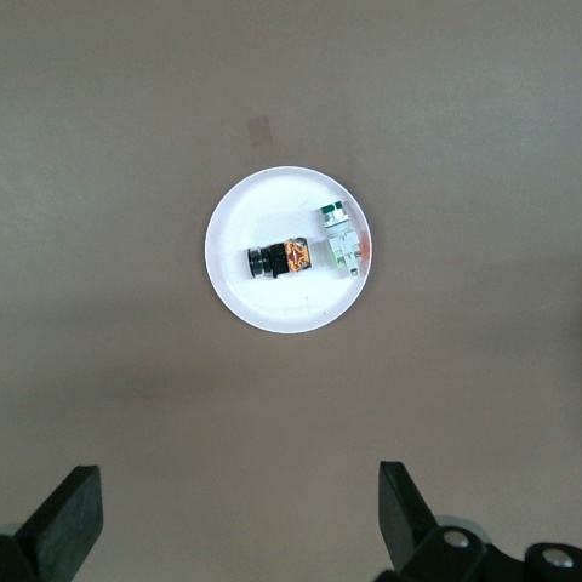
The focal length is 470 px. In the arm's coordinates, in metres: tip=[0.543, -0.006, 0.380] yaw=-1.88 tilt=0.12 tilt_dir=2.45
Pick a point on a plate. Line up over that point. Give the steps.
Plate: at (273, 206)
Where the gripper would land: (278, 284)
Error right in the picture: about -0.005 m
Error up in the picture: about 0.089 m
Picture right, in the arm's axes = (cos(yaw), sin(yaw)) = (cos(-1.88), sin(-1.88)) = (-0.304, -0.953)
Picture up, in the arm's axes = (-sin(yaw), cos(yaw)) = (0.953, -0.304)
Move = error right * picture right + error up * picture up = -0.005 * (-0.304, -0.953) + 0.089 * (0.953, -0.304) = (0.086, -0.022) m
Goal = tip + move = (0.543, -0.006) + (0.086, -0.022) = (0.629, -0.028) m
Length of the move = sqrt(0.086^2 + (-0.022)^2) = 0.089 m
Lined up before the move (within 0.02 m)? 0.089 >= 0.02, so no
